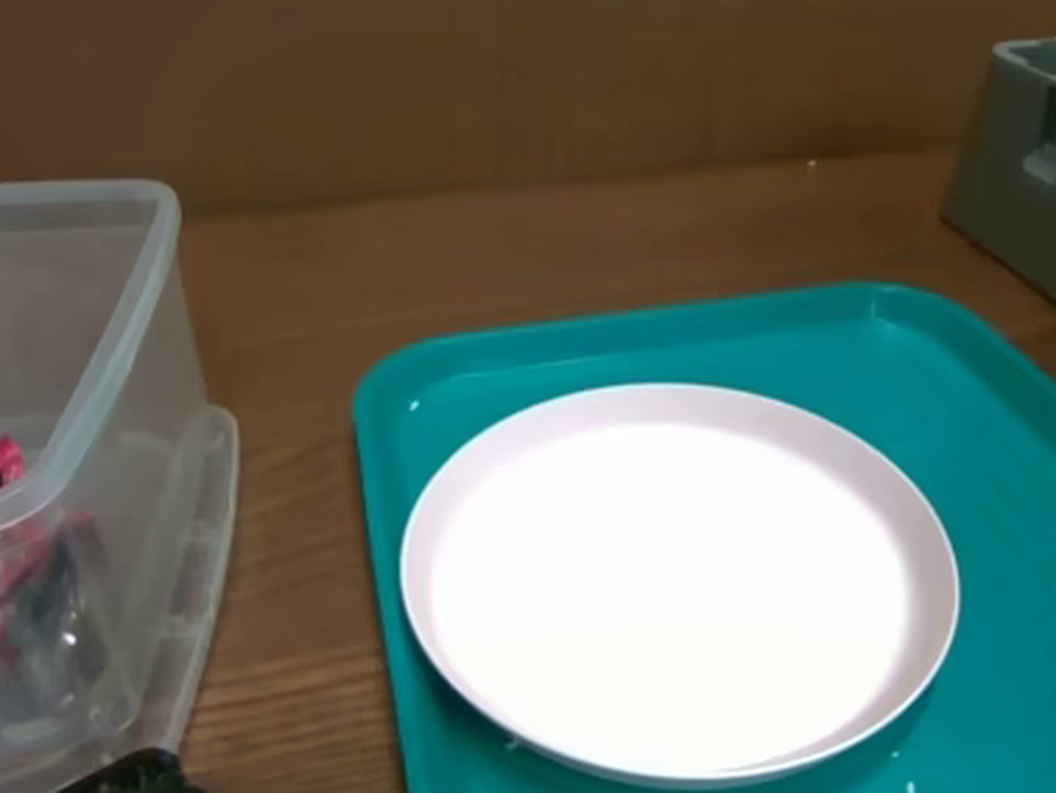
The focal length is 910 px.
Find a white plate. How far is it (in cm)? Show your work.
Pixel: (680, 573)
Edges: (403, 586), (956, 586)
Size in pixels = 956 − 403 = 553 px
Actual size ≈ 18.2 cm
Distance = focal length × actual size / size in pixels = 910 × 18.2 / 553 = 29.9 cm
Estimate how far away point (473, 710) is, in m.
0.277
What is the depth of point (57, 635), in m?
0.233
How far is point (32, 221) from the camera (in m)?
0.313
